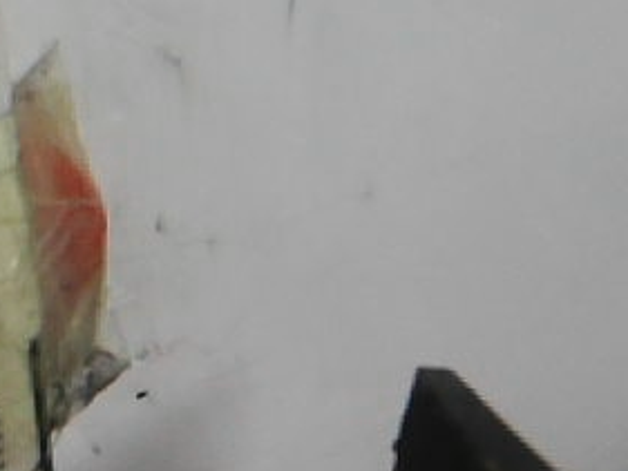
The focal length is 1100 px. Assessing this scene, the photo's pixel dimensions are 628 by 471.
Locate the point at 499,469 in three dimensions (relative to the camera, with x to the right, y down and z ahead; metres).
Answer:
(0.015, 0.019, 0.096)

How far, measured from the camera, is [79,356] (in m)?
0.146

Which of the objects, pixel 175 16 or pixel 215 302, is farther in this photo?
pixel 215 302

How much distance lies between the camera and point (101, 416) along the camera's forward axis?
0.156 m

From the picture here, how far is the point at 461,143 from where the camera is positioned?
0.175 metres

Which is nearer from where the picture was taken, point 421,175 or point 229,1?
point 229,1

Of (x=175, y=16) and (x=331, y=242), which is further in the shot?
(x=331, y=242)

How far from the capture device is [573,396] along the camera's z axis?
0.213 metres

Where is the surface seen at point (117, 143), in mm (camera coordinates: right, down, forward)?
(-26, -12, 141)

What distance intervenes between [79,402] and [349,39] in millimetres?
63

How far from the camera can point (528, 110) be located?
18.0 cm

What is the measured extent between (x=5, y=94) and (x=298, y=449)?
9.0 centimetres

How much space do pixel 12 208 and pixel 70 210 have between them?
2.3 centimetres

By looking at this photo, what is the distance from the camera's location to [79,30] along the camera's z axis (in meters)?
0.132

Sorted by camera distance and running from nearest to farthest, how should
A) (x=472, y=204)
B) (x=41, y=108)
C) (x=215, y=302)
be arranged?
(x=41, y=108)
(x=215, y=302)
(x=472, y=204)

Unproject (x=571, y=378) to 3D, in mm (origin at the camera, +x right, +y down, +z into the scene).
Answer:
(46, 25, 211)

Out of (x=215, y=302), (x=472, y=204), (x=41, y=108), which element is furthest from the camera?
(x=472, y=204)

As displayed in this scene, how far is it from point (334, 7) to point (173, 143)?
3.0 centimetres

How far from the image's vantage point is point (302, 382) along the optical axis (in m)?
0.175

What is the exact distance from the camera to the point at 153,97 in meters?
0.142

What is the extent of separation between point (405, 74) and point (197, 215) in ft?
0.125

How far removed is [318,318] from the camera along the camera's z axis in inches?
6.74
